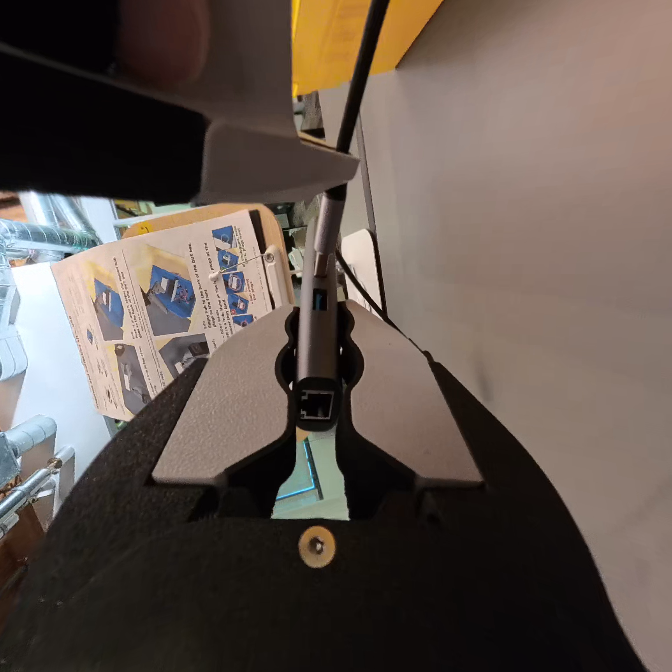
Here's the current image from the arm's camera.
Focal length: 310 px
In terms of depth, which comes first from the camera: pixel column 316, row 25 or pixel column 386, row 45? Pixel column 316, row 25.
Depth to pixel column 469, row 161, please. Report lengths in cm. Around 21.5 centimetres.
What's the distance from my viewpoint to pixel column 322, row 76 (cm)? Around 24.6 centimetres.
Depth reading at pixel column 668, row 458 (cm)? Around 14.3 centimetres.
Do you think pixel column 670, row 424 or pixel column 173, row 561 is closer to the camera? Pixel column 173, row 561.
